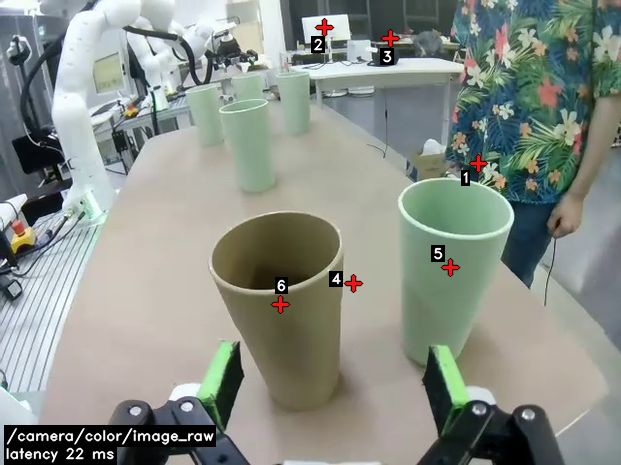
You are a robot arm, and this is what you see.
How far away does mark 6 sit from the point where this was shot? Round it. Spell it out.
nineteen centimetres
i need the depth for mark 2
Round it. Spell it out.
four hundred twenty-two centimetres
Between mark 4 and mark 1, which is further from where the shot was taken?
mark 1
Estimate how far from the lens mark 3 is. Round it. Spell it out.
five hundred sixty-three centimetres
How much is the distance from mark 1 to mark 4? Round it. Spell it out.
forty-nine centimetres
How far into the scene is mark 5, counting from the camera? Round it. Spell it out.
twenty-three centimetres
